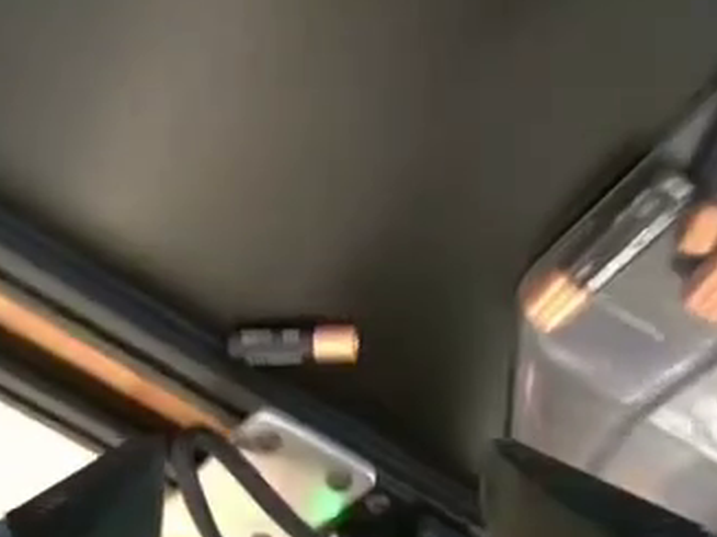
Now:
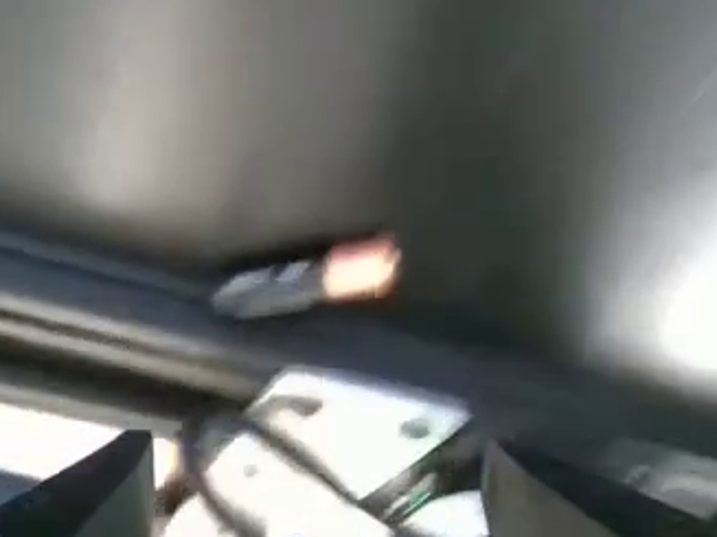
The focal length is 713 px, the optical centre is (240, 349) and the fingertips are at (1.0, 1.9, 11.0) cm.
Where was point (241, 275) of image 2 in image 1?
[251, 331]
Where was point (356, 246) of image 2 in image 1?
[335, 328]
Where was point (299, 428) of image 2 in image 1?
[259, 460]
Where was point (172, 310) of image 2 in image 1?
[192, 348]
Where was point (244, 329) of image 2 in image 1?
[240, 374]
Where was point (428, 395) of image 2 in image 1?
[355, 456]
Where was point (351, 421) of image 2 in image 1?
[297, 463]
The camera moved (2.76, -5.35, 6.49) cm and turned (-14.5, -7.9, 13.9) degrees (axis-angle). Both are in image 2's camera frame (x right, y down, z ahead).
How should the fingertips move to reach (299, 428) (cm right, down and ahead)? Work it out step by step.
In image 1: (259, 460)
Lens distortion: small
Without the rotation = (259, 460) rotated by (14.5, 7.9, -13.9) degrees = (362, 260)
Shift in y = 260 - 428 = -168 px
Pixels from centre = 260 - 349 = -89 px
Depth = (focal length * move down - pixels from centre * move ahead) / shift = (713 * (-5.35) - (-89) * 6.49) / (-168) = (-3814.55 - (-577.61)) / (-168) = -3236.94 / (-168) = 19.3 cm
Right of the camera = (x - centre x) * depth / focal length = (299 - 240) * 19.3 / 713 = 1.6 cm
Down from the camera = (y - centre y) * depth / focal length = (428 - 349) * 19.3 / 713 = 2.1 cm
Offset = (right, down, depth) - fingertips = (1.6, 2.1, 19.3) - (1.0, 1.9, 11.0) = (0.6, 0.2, 8.3) cm
If I closed now, would that point be between the fingertips? no
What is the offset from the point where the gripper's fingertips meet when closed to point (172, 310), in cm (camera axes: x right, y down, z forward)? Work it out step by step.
In image 1: (192, 348)
Lens distortion: small
Without the rotation = (192, 348) rotated by (14.5, 7.9, -13.9) degrees = (269, 165)
Shift in y = 165 - 310 = -145 px
Pixels from centre = 165 - 349 = -184 px
Depth = (focal length * move down - pixels from centre * move ahead) / shift = (713 * (-5.35) - (-184) * 6.49) / (-145) = (-3814.55 - (-1194.16)) / (-145) = -2620.39 / (-145) = 18.1 cm
Right of the camera = (x - centre x) * depth / focal length = (172 - 240) * 18.1 / 713 = -1.7 cm
Down from the camera = (y - centre y) * depth / focal length = (310 - 349) * 18.1 / 713 = -1.0 cm
Offset = (right, down, depth) - fingertips = (-1.7, -1.0, 18.1) - (1.0, 1.9, 11.0) = (-2.7, -2.9, 7.1) cm
If I closed now, would that point be between the fingertips? no
